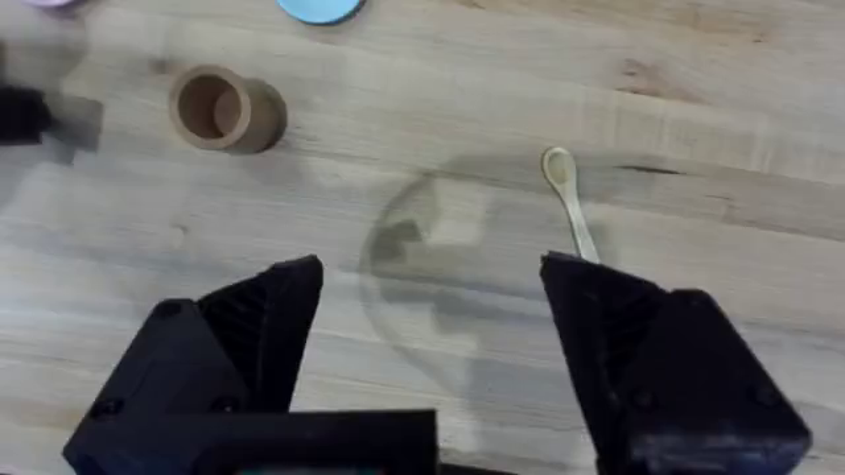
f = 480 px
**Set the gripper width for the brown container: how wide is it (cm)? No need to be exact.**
5cm

